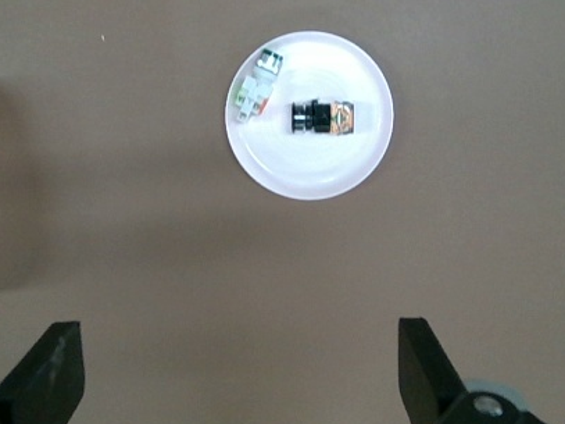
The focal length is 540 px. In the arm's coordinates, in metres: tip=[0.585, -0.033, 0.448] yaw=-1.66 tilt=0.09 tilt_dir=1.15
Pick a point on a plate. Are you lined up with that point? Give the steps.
Plate: at (301, 166)
Going straight down, the gripper lands at: (297, 152)
Gap right in the image ~ 0.005 m
Gap up in the image ~ -0.016 m
Image right, in the arm's axes = (cos(yaw), sin(yaw)) = (cos(-1.66), sin(-1.66)) = (-0.089, -0.996)
Image up, in the arm's axes = (-sin(yaw), cos(yaw)) = (0.996, -0.089)
Move = gap right * image right + gap up * image up = 0.005 * (-0.089, -0.996) + (-0.016) * (0.996, -0.089) = (-0.016, -0.004) m
Goal = tip + move = (0.585, -0.033) + (-0.016, -0.004) = (0.569, -0.037) m
Distance to move = sqrt((-0.016)**2 + (-0.004)**2) = 0.016 m
Lined up (within 0.02 m)? 0.016 < 0.02, so yes
